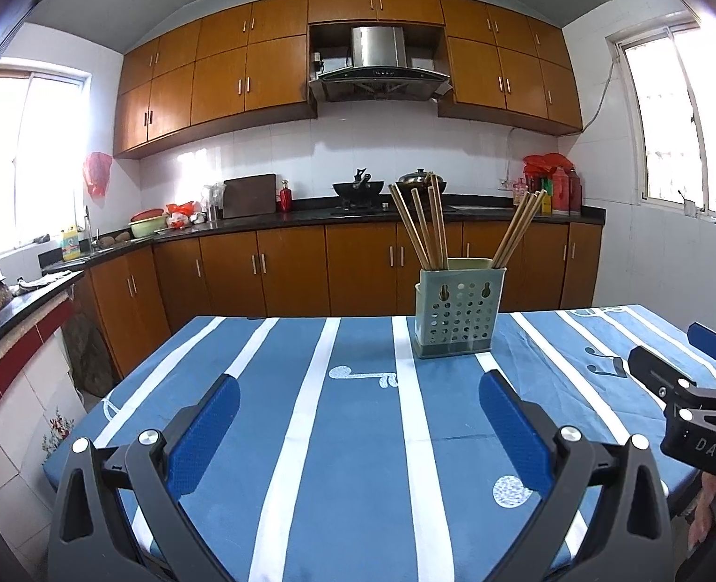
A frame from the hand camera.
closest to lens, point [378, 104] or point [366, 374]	point [366, 374]
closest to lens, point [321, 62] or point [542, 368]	point [542, 368]
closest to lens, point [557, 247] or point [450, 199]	point [557, 247]
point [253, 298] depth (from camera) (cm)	163
